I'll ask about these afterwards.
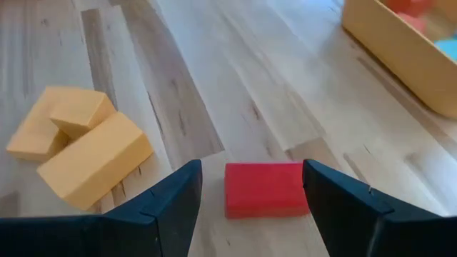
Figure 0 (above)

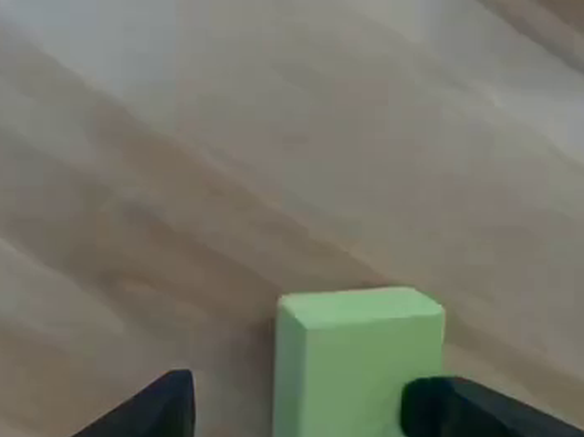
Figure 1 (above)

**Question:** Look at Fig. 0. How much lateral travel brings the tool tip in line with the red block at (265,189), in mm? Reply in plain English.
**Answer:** Centering the tool tip on the red block at (265,189) calls for a sideways translation of 9 millimeters to the right.

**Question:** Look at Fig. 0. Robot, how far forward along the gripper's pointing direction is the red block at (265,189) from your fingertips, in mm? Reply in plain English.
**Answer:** Counting only the direction the gripper points, the red block at (265,189) is ahead of the jaw tips by 26 millimeters.

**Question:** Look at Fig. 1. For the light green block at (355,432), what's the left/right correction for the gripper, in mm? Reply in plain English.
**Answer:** The horizontal offset in the image from the tool tip to the light green block at (355,432) is 7 millimeters to the right.

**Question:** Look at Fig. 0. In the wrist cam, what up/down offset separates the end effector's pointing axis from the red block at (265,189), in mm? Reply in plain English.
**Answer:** On the wrist cam picture, the red block at (265,189) is away from where the fingers aim, vertically, by 29 millimeters down.

